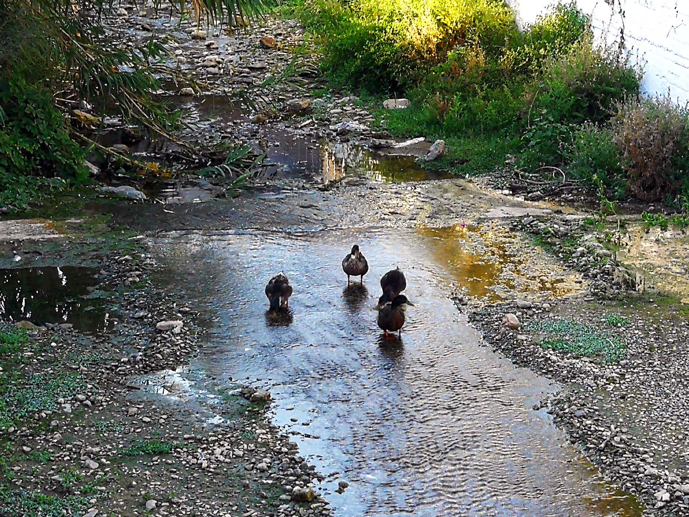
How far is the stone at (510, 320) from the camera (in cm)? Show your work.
Edges: (501, 323), (521, 323)
Physical size ≈ 17.8 cm
Size in pixels = 521 - 501 = 20 px
Focal length ≈ 790 px
Depth = focal length · physical size / size in pixels = 790 · 17.8 / 20 = 703.1 cm
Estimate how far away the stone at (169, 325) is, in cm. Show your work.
Edges: (156, 326), (183, 325)
Physical size ≈ 24.6 cm
Size in pixels = √((183 - 156)² + (326 - 325)²) = 27 px
Depth = focal length · physical size / size in pixels = 790 · 24.6 / 27 = 719.8 cm
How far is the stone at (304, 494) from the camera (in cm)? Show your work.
Edges: (291, 494), (314, 495)
Physical size ≈ 14.8 cm
Size in pixels = √((314 - 291)² + (495 - 494)²) = 23 px
Depth = focal length · physical size / size in pixels = 790 · 14.8 / 23 = 508.3 cm
